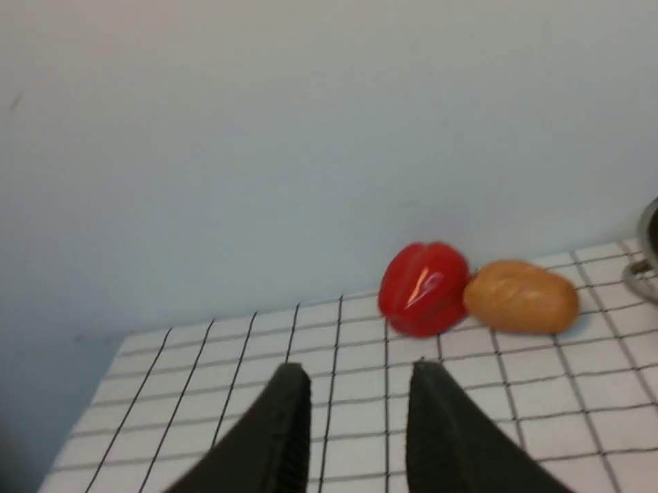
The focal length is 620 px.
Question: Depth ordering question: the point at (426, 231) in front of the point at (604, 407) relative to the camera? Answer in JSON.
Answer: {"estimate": false}

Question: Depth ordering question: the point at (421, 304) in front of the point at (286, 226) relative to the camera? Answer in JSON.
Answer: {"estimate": true}

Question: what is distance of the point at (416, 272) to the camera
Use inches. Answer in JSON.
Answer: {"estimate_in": 21.1}

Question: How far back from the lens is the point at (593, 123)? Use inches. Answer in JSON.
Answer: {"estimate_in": 22.1}

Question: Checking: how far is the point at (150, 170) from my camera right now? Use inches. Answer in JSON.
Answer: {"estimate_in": 23.3}

